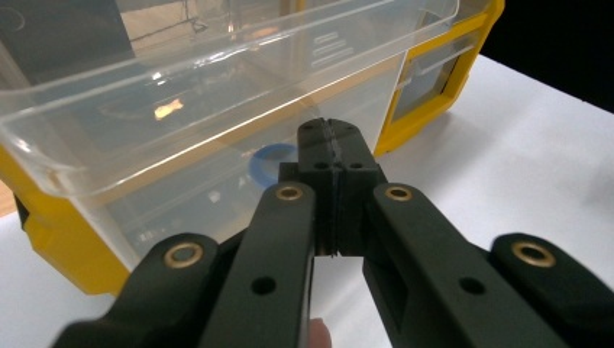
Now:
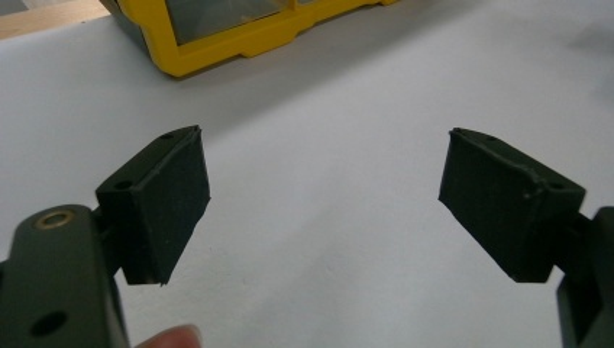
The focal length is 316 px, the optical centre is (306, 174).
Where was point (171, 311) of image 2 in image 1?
out of view
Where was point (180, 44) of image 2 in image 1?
hidden
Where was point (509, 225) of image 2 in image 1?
on the gripper
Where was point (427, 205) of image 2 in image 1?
out of view
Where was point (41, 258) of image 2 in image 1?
on the gripper
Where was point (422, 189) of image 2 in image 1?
out of view
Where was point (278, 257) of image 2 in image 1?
out of view
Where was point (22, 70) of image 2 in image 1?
out of view
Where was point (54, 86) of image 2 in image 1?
out of view
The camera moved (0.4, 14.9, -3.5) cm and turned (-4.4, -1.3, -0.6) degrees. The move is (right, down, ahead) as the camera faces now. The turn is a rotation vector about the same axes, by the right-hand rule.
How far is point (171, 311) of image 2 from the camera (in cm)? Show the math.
Same point in image 1: out of view, so can't triangulate
Estimated depth ≈ 15.1 cm
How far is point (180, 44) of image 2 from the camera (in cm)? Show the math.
Same point in image 1: hidden, so can't triangulate
Estimated depth ≈ 24.4 cm
